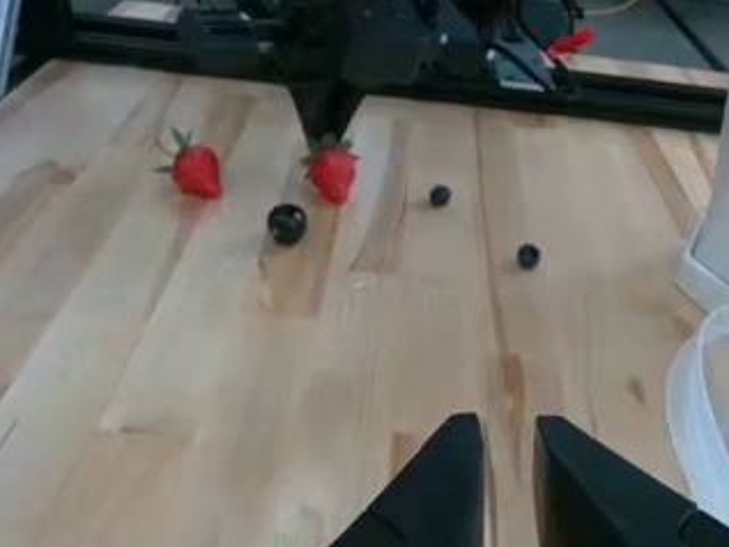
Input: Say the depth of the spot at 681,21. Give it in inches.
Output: That's 152.0in.
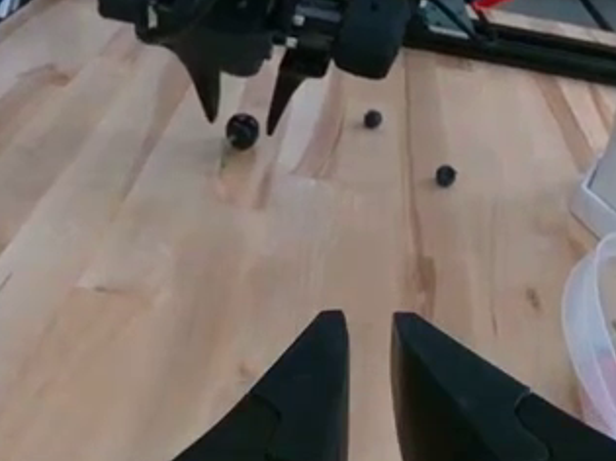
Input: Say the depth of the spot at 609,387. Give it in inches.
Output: That's 11.3in.
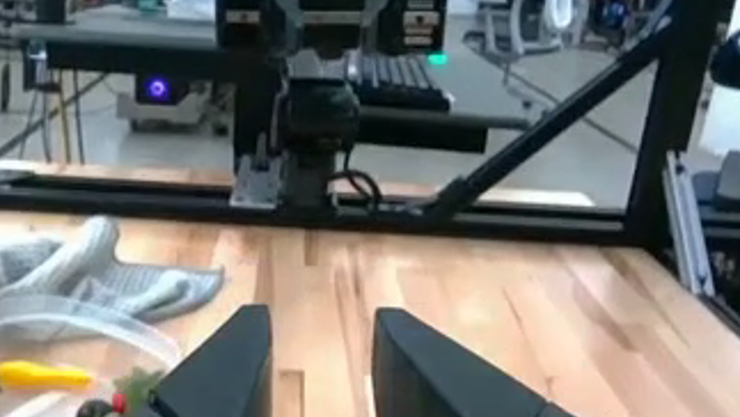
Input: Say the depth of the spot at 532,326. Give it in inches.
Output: That's 27.4in.
